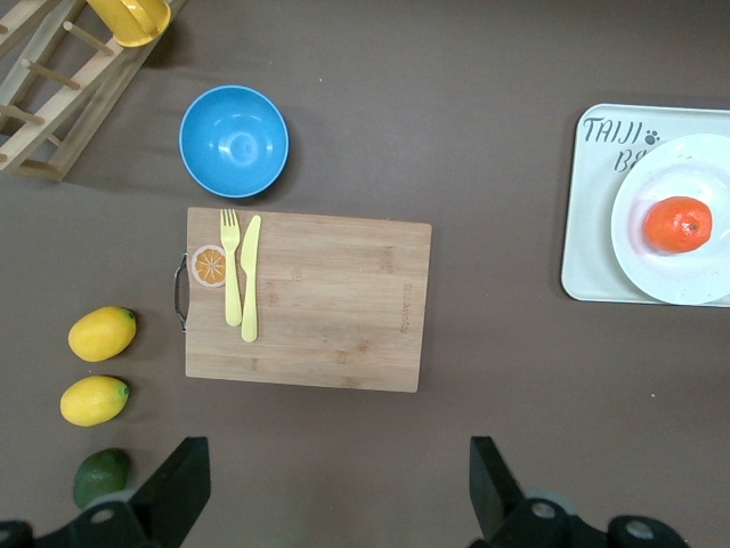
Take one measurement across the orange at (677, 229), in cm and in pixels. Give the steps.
Real size ≈ 7.3 cm
Edges: (677, 196), (677, 252)
Size in the image = 252 - 196 = 56 px
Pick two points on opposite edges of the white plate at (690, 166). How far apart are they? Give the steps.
Real size ≈ 22.1 cm
Edges: (670, 142), (670, 303)
Size in the image = 303 - 142 = 161 px
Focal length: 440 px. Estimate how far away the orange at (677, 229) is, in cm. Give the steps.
Depth = focal length × real size / size in the image = 440 × 7.3 / 56 = 57.4 cm
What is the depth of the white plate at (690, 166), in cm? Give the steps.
Depth = focal length × real size / size in the image = 440 × 22.1 / 161 = 60.4 cm
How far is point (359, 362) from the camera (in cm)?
61.9
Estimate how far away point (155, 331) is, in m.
0.627
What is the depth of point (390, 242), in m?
0.596
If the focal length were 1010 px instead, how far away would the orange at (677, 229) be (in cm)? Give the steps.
Depth = focal length × real size / size in the image = 1010 × 7.3 / 56 = 131.7 cm
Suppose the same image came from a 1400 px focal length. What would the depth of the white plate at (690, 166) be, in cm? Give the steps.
Depth = focal length × real size / size in the image = 1400 × 22.1 / 161 = 192.2 cm
